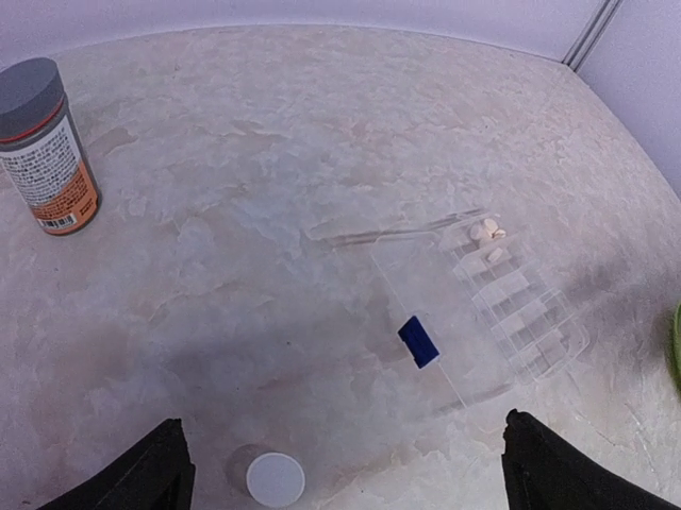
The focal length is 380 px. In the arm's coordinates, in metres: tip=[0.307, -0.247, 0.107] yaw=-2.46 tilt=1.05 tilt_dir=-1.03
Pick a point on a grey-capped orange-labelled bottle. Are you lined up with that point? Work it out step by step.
Grey-capped orange-labelled bottle: pixel (44, 159)
Spot straight below the gripper: (302, 456)
Offset right in the picture ≈ -0.155 m
Offset up in the picture ≈ 0.120 m
Picture right, in the arm's axes = (cos(yaw), sin(yaw)) = (cos(-2.46), sin(-2.46)) = (-0.777, -0.630)
Picture up, in the arm's axes = (-sin(yaw), cos(yaw)) = (0.630, -0.777)
Move = offset right × picture right + offset up × picture up = -0.155 × (-0.777, -0.630) + 0.120 × (0.630, -0.777) = (0.196, 0.004) m
Target = tip + move = (0.307, -0.247) + (0.196, 0.004) = (0.503, -0.243) m
Length of the move = √(0.196² + 0.004²) = 0.196 m
Lined up (within 0.02 m)? 0.196 ≥ 0.02, so no
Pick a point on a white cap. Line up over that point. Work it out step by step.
White cap: pixel (275, 477)
Spot straight below the gripper: (302, 456)
Offset right in the picture ≈ -0.015 m
Offset up in the picture ≈ -0.012 m
Picture right, in the arm's axes = (cos(yaw), sin(yaw)) = (cos(-2.46), sin(-2.46)) = (-0.777, -0.630)
Picture up, in the arm's axes = (-sin(yaw), cos(yaw)) = (0.630, -0.777)
Move = offset right × picture right + offset up × picture up = -0.015 × (-0.777, -0.630) + (-0.012) × (0.630, -0.777) = (0.004, 0.019) m
Target = tip + move = (0.307, -0.247) + (0.004, 0.019) = (0.311, -0.228) m
Length of the move = √(0.004² + 0.019²) = 0.019 m
Lined up before the move (within 0.02 m)? 0.019 < 0.02, so yes
